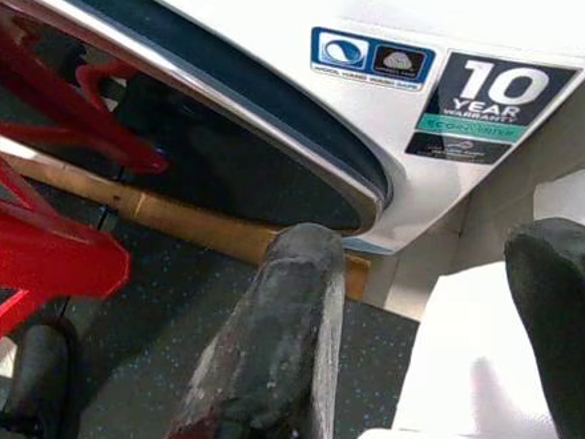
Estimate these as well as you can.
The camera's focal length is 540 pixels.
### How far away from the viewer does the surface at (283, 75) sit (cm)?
Maybe 23.9 cm.

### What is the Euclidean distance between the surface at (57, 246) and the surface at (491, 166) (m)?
That's roughly 0.480 m.

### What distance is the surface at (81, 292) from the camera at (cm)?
Maybe 67.7 cm.

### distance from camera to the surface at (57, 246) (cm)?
That's 60.5 cm.

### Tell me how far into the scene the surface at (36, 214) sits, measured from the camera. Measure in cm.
That's 61.5 cm.

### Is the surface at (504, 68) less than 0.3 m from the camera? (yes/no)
yes

